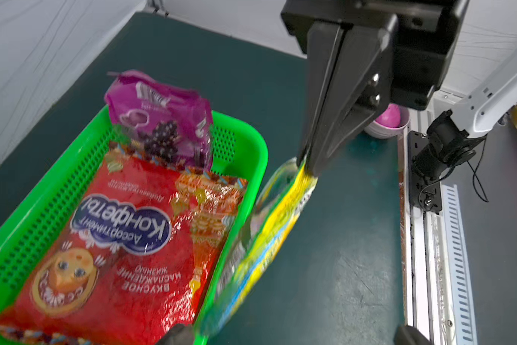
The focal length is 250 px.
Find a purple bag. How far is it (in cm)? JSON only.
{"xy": [159, 114], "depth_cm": 36.1}
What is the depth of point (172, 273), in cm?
30.8
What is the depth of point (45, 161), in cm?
42.8
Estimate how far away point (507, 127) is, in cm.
71.6
